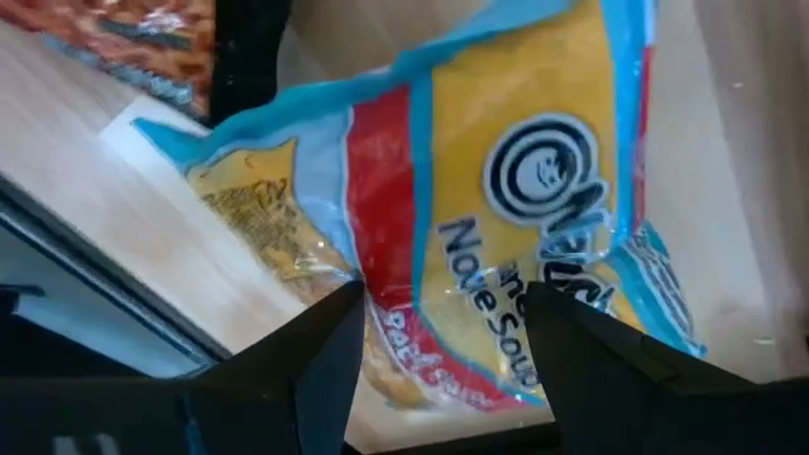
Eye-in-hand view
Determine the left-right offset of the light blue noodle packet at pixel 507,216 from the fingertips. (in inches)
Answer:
0.4 inches to the right
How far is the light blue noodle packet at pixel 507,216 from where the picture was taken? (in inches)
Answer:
3.6 inches
